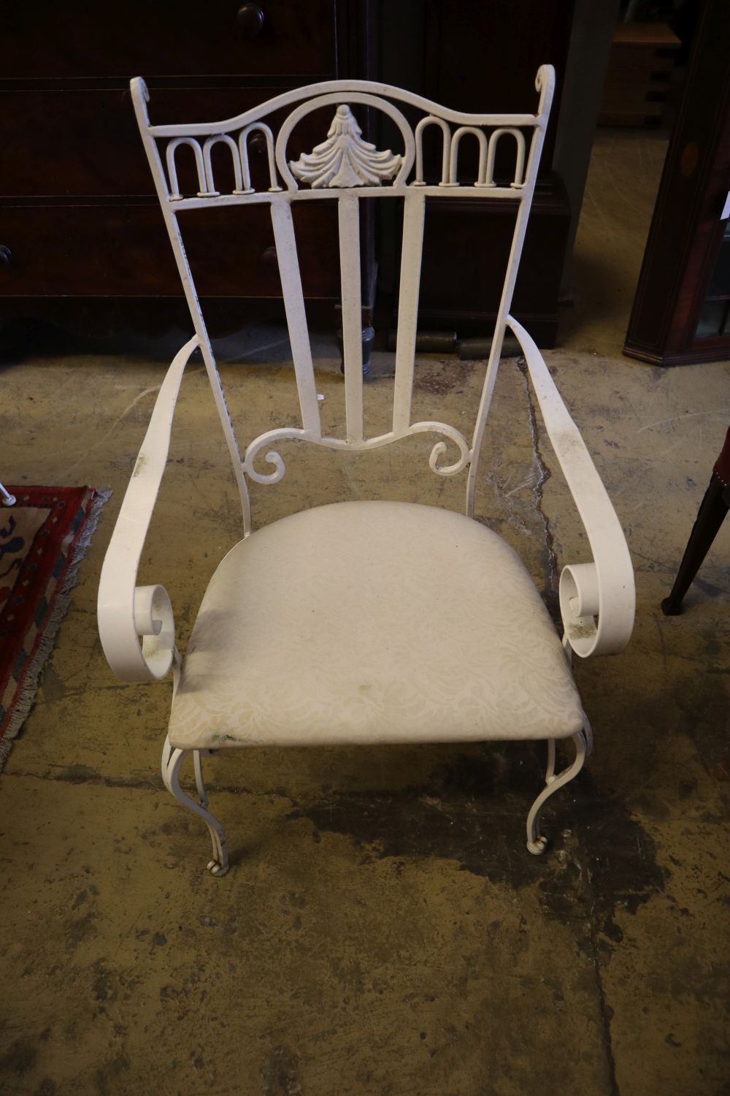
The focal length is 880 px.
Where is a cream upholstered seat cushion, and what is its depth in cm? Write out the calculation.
Location: (372, 637)
Endpoints: (192, 640), (552, 633)
Size in the image = √((552 − 192)² + (640 − 633)²) = 360 px
True size ≈ 44.7 cm
Distance from the camera = focal length × true size ÷ size in the image = 880 × 44.7 ÷ 360 = 109.3 cm
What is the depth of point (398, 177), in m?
1.155
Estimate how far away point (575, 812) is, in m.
1.352
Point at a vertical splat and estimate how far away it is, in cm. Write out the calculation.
Location: (352, 310)
Endpoints: (348, 194), (355, 440)
Size in the image = √((355 − 348)² + (440 − 194)²) = 246 px
True size ≈ 34.0 cm
Distance from the camera = focal length × true size ÷ size in the image = 880 × 34.0 ÷ 246 = 121.6 cm
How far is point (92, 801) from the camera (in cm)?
138.1
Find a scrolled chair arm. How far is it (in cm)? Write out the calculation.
Location: (127, 549)
Endpoints: (127, 677), (196, 335)
Size in the image = √((196 − 127)² + (677 − 335)²) = 349 px
True size ≈ 39.1 cm
Distance from the camera = focal length × true size ÷ size in the image = 880 × 39.1 ÷ 349 = 98.6 cm
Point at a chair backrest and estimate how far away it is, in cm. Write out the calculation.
Location: (348, 186)
Endpoints: (345, 446), (352, 81)
Size in the image = √((352 − 345)² + (446 − 81)²) = 365 px
True size ≈ 47.2 cm
Distance from the camera = focal length × true size ÷ size in the image = 880 × 47.2 ÷ 365 = 113.8 cm
